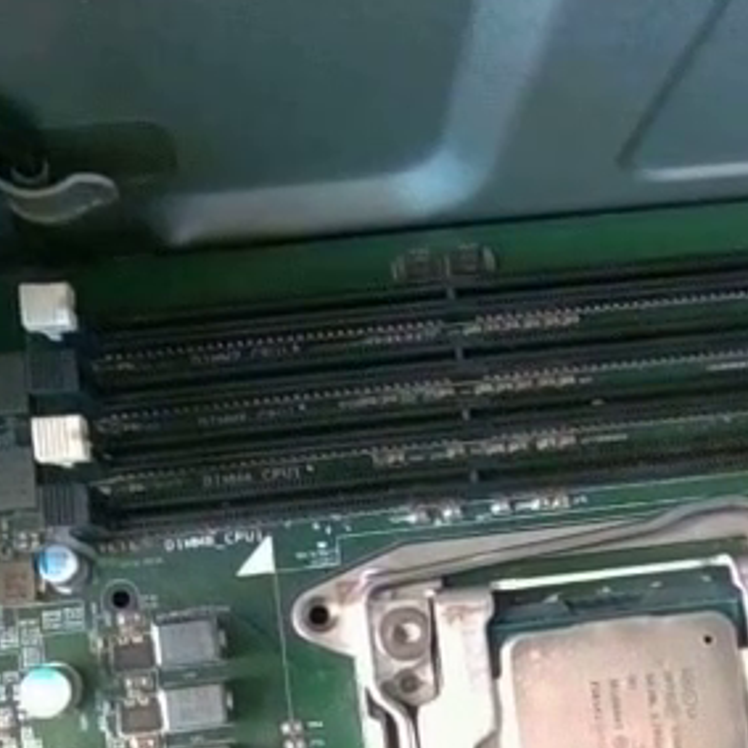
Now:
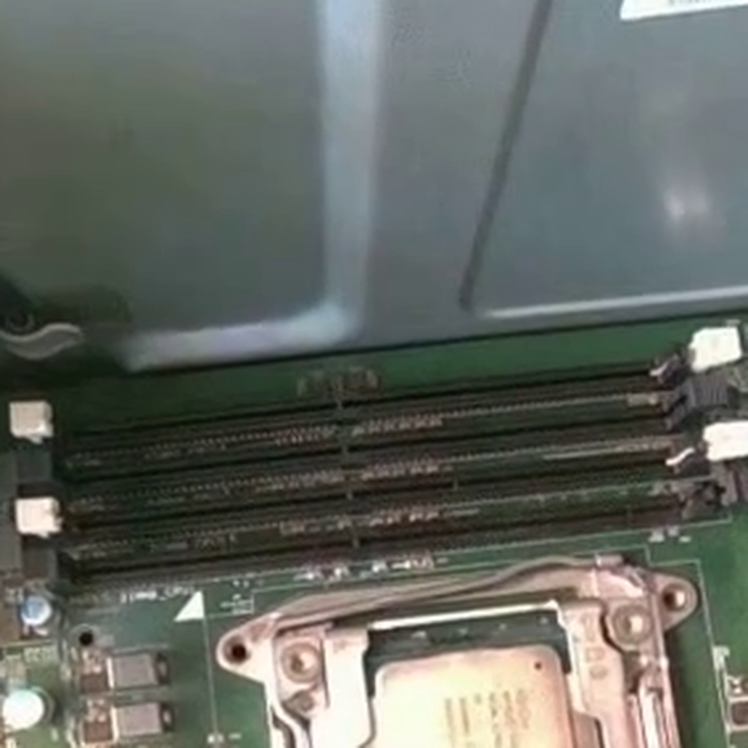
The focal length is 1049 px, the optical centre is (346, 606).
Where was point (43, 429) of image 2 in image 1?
[64, 322]
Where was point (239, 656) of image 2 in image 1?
[320, 622]
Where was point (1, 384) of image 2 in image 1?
[3, 259]
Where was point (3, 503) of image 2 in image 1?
[9, 420]
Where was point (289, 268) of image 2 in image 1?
[406, 99]
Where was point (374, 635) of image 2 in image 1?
[499, 598]
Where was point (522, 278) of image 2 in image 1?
[710, 124]
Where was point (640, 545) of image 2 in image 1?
out of view
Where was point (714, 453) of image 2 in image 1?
out of view
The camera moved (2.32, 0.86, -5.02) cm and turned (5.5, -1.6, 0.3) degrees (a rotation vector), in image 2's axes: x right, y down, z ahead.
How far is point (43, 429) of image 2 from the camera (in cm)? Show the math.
Match in image 1: (64, 322)
Lens distortion: small
Corrected for the turn = (64, 322) rotated by (-5.5, 1.6, -0.3) degrees = (100, 431)
Parallax in x = 100 - 43 = 57 px
Pixels from centre = 100 - 346 = -246 px
Depth = (focal length × move right - pixels from centre × move ahead) / parallax = (1049 × 2.32 - (-246) × (-5.02)) / 57 = (2433.68 - 1234.92) / 57 = 1198.76 / 57 = 21.0 cm
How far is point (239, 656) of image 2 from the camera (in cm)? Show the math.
Match in image 1: (320, 622)
Lens distortion: small
Corrected for the turn = (320, 622) rotated by (-5.5, 1.6, -0.3) degrees = (350, 723)
Parallax in x = 350 - 239 = 111 px
Pixels from centre = 350 - 346 = 4 px
Depth = (focal length × move right - pixels from centre × move ahead) / parallax = (1049 × 2.32 - 4 × (-5.02)) / 111 = (2433.68 - (-20.08)) / 111 = 2453.76 / 111 = 22.1 cm
